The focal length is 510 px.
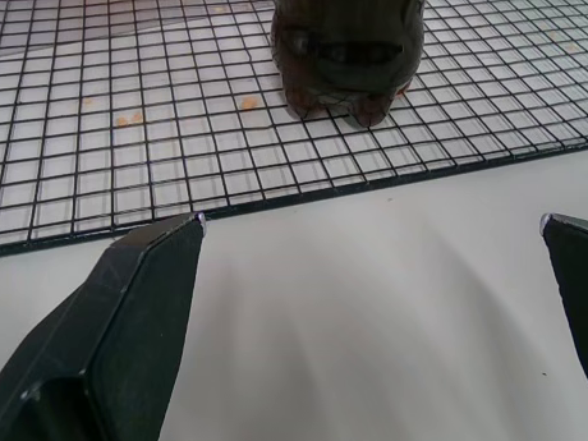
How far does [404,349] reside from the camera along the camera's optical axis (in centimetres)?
15.3

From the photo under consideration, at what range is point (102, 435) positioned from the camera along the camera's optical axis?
0.212 ft

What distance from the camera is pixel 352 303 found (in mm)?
164

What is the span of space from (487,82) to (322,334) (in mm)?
173

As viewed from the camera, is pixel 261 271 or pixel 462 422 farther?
pixel 261 271

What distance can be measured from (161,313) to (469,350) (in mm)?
106

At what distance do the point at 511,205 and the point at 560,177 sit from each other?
0.032 metres

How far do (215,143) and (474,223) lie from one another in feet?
0.365

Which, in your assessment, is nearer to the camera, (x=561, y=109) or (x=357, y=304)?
(x=357, y=304)

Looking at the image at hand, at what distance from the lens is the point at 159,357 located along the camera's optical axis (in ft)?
0.262

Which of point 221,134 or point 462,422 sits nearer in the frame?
point 462,422

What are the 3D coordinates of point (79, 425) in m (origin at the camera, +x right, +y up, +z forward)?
(-0.026, -0.025, 0.064)

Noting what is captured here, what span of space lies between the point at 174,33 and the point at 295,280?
0.175 meters

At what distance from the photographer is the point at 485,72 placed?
0.262 metres

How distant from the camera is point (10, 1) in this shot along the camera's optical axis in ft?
0.979

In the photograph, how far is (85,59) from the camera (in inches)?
10.16

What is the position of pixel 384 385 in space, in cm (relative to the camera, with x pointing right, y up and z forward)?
(2.6, -4.7, 14.5)

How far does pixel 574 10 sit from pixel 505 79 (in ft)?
0.397

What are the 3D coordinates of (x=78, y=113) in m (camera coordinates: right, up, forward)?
(-0.095, 0.048, 0.229)

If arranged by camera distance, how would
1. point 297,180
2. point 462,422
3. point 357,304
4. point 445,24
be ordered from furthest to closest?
1. point 445,24
2. point 297,180
3. point 357,304
4. point 462,422

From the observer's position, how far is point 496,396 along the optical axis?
0.142m

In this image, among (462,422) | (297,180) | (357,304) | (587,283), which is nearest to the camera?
(587,283)

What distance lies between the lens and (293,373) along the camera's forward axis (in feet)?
0.483
